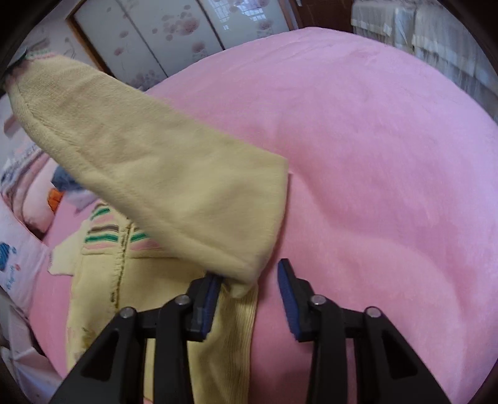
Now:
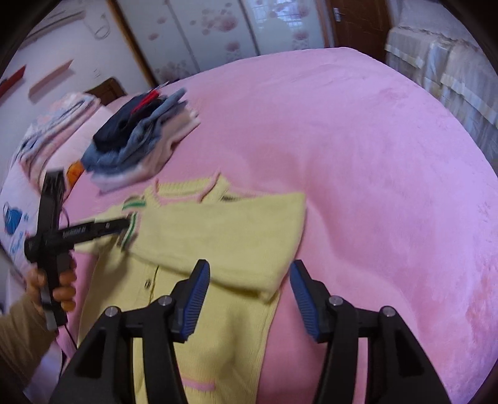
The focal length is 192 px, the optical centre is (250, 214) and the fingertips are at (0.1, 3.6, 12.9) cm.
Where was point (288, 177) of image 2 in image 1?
[255, 145]
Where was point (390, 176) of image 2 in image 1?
[379, 121]
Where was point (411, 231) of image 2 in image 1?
[422, 178]
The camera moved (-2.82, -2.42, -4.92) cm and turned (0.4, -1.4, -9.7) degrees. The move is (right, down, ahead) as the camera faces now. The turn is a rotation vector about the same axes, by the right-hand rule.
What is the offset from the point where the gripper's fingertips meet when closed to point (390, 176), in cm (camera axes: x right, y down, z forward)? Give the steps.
In image 1: (379, 121)
Lens distortion: too large to triangulate
Estimated depth ≈ 20.4 cm
Right of the camera ≈ 18.8 cm
Down from the camera ≈ -5.0 cm
Offset = (right, down, depth) − fingertips = (18.8, -5.0, 20.4) − (0.1, 3.6, 12.9) = (18.7, -8.6, 7.5) cm
Between the fingers? no
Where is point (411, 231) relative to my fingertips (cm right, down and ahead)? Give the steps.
In image 1: (422, 178)
Lens distortion: noticeable, but triangulation still works here
Corrected for the turn = (422, 178) rotated by (-0.4, 1.4, 9.7) degrees = (434, 209)
Shift in x = 434 − 411 = 23 px
Pixels from centre = 434 − 250 = 184 px
Depth = (focal length × move right − pixels from centre × move ahead) / shift = (192 × (-2.82) − 184 × (-4.92)) / 23 = (-541.44 − (-905.28)) / 23 = 363.84 / 23 = 15.8 cm
Right of the camera ≈ 18.0 cm
Down from the camera ≈ 1.9 cm
Offset = (right, down, depth) − fingertips = (18.0, 1.9, 15.8) − (0.1, 3.6, 12.9) = (17.9, -1.7, 2.9) cm
Between the fingers? no
